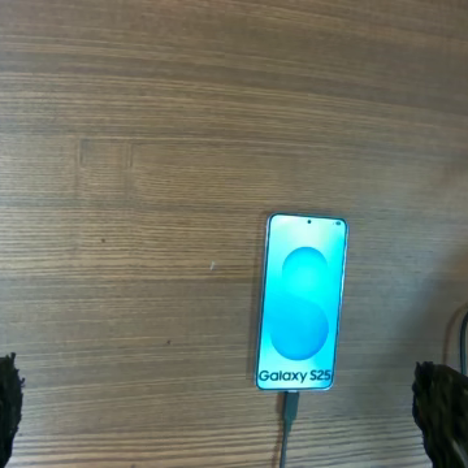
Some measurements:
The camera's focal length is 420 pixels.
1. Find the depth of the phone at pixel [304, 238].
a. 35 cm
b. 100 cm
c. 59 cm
a
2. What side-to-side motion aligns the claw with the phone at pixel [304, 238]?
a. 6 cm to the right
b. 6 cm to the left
a
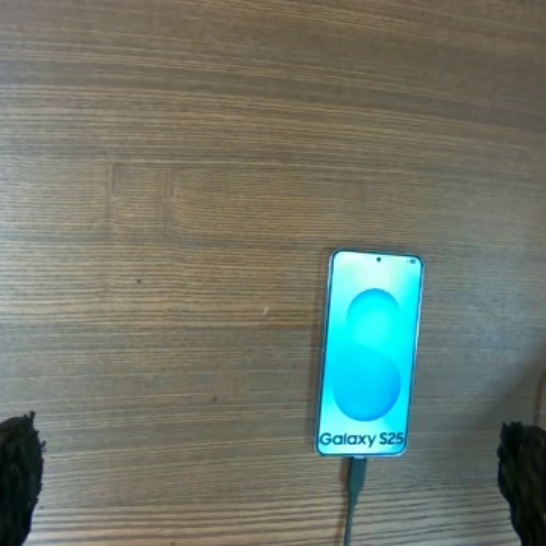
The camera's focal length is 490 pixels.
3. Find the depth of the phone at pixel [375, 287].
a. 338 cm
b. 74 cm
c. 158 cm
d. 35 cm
d
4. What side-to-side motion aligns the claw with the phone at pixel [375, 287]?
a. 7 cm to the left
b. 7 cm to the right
b
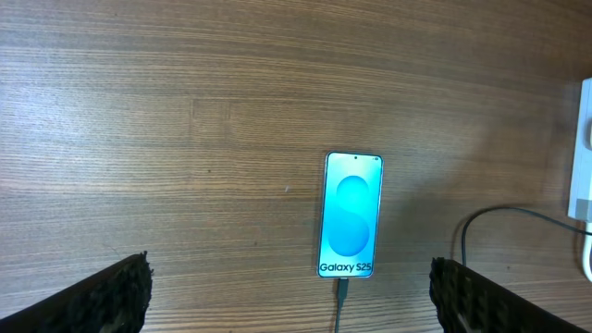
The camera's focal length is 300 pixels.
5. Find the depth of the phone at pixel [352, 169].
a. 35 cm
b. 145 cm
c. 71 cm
a
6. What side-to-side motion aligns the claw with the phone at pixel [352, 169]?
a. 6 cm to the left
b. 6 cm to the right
b
